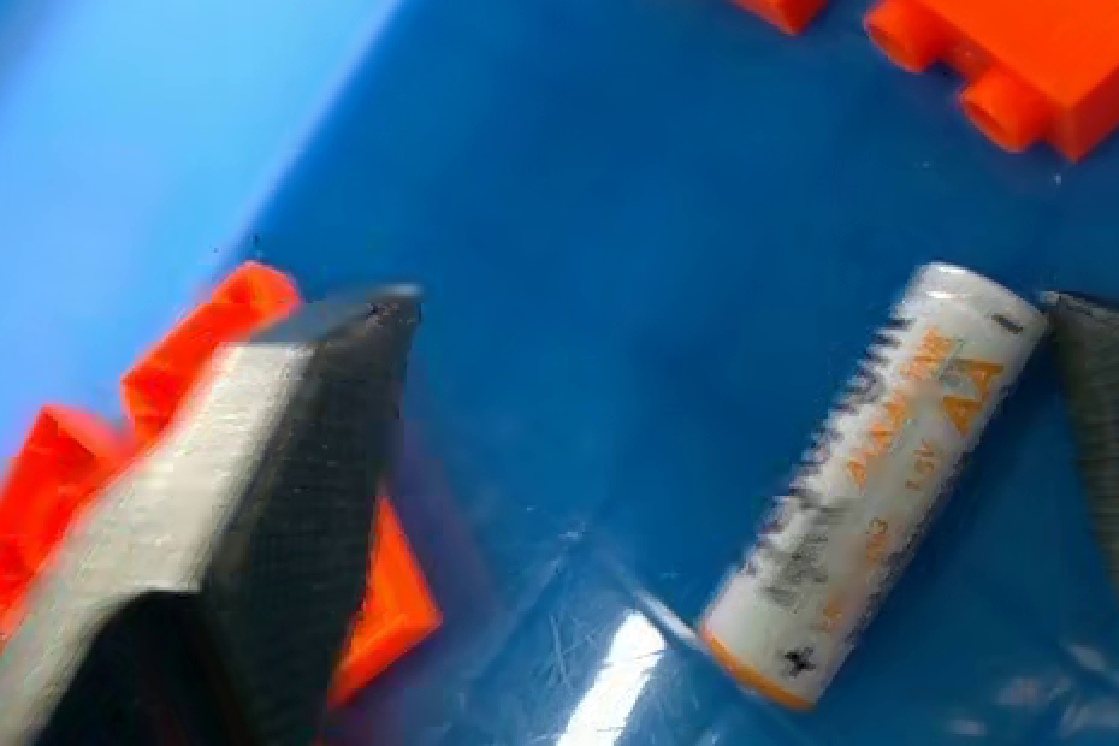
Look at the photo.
| length (the battery near (867, 477)) | 0.05 meters |
| distance from camera to the battery near (867, 477) | 0.10 meters |
